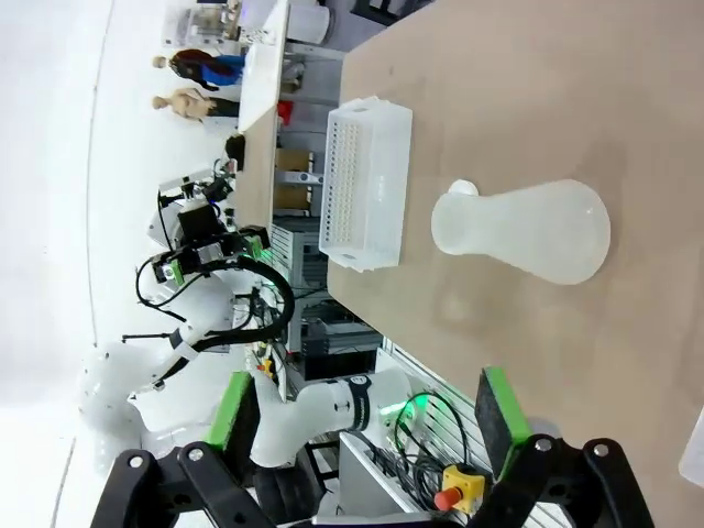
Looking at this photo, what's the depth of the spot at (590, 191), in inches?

13.2 in

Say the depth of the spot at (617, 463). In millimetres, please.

79 mm

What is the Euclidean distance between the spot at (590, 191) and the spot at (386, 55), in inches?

20.3 in

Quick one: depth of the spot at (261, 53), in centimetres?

178.6 cm

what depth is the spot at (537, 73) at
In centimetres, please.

38.8 cm

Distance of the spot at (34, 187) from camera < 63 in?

No

